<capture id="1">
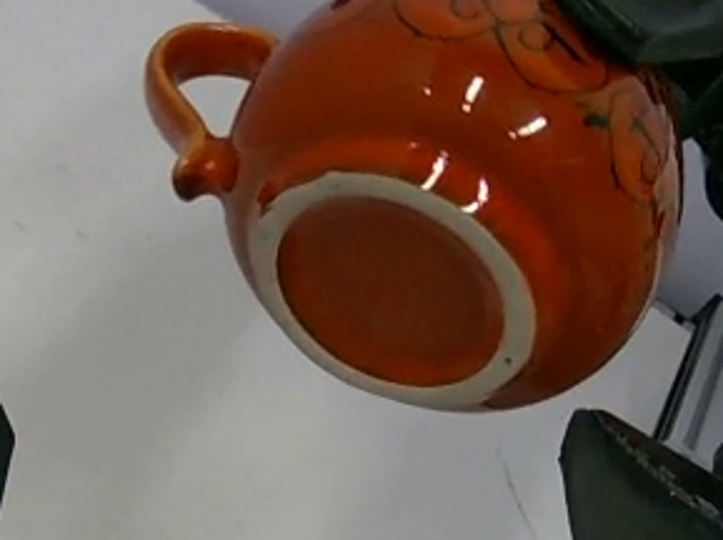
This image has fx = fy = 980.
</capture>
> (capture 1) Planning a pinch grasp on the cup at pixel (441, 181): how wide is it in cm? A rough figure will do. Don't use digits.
eight centimetres
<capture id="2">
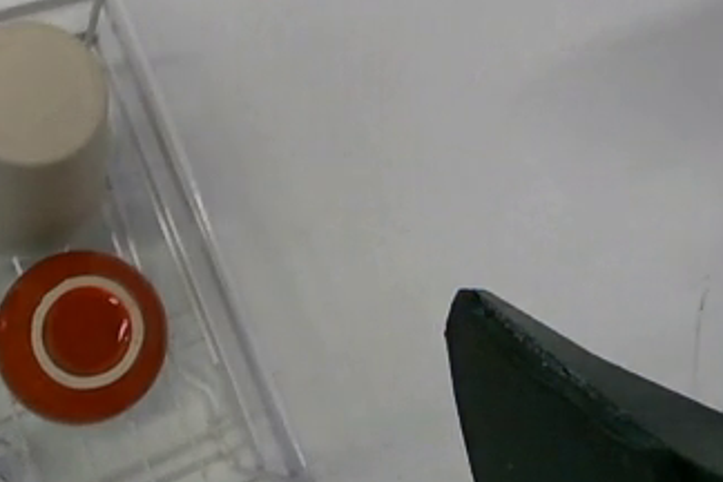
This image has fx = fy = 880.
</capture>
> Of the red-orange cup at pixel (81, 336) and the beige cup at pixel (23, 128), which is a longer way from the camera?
the red-orange cup
